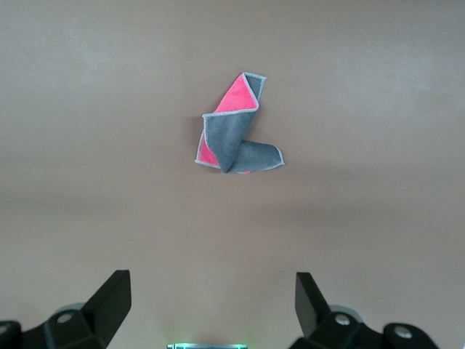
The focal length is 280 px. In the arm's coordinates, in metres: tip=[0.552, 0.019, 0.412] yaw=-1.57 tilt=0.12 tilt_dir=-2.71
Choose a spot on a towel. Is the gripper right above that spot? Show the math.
Towel: at (223, 149)
Where the gripper would land: (216, 159)
Offset right in the picture: about 0.013 m
Offset up in the picture: about 0.026 m
Picture right, in the arm's axes = (cos(yaw), sin(yaw)) = (cos(-1.57), sin(-1.57)) = (0.001, -1.000)
Picture up, in the arm's axes = (-sin(yaw), cos(yaw)) = (1.000, 0.001)
Move = offset right * picture right + offset up * picture up = 0.013 * (0.001, -1.000) + 0.026 * (1.000, 0.001) = (0.026, -0.013) m
Target = tip + move = (0.552, 0.019) + (0.026, -0.013) = (0.578, 0.006) m
Distance to move = sqrt(0.026^2 + (-0.013)^2) = 0.029 m
Lined up (within 0.02 m)? 0.029 >= 0.02, so no
